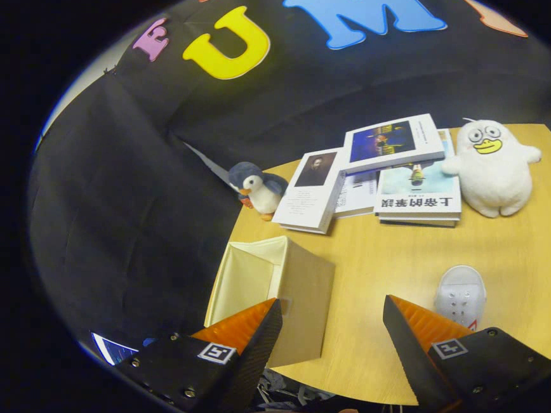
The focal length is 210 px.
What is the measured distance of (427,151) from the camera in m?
0.328

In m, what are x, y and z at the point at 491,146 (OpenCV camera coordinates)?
(0.323, -0.123, 0.181)

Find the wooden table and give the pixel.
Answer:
(522,249)

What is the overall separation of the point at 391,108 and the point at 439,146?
295 mm

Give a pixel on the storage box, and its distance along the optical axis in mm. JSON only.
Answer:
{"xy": [294, 294], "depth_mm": 334}

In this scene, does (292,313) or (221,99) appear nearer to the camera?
(292,313)

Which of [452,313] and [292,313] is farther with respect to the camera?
[292,313]

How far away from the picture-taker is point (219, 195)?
1.343 meters

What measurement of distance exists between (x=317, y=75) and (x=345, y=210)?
0.491 m

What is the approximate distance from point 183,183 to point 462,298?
4.363ft

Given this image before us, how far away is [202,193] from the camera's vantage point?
4.131 feet

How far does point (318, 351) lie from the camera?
0.338 m

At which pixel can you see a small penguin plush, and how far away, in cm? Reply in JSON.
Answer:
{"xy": [258, 187], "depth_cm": 62.7}

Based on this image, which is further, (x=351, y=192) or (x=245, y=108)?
(x=245, y=108)

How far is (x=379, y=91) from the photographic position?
19.02 inches

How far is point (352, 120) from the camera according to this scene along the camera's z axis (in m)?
0.625

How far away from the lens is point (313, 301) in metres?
0.368

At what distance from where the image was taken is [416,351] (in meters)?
0.056

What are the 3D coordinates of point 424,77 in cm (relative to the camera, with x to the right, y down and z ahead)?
(36.7, -43.7, 35.9)

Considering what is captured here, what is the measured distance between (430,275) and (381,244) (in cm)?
13.9

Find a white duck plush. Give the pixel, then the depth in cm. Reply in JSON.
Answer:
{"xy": [495, 167], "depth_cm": 17.9}
